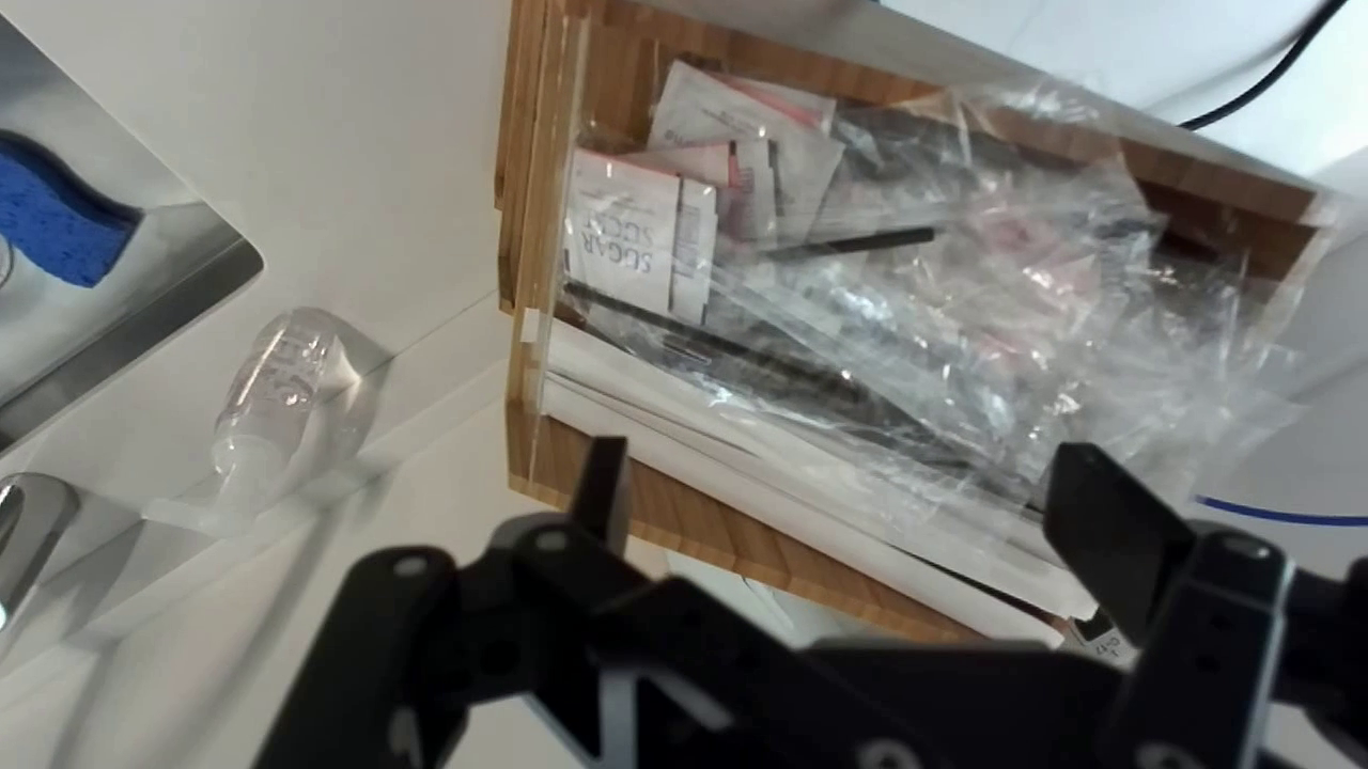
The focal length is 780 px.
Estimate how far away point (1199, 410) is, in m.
0.194
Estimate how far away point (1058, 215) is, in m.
0.182
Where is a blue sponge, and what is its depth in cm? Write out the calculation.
Location: (68, 228)
Edges: (22, 252), (72, 175)
Size in the image = sqrt((72 - 22)^2 + (252 - 175)^2) = 92 px
True size: about 7.5 cm
Distance = focal length * true size / size in the image = 780 * 7.5 / 92 = 63.6 cm
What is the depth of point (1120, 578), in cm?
13.4
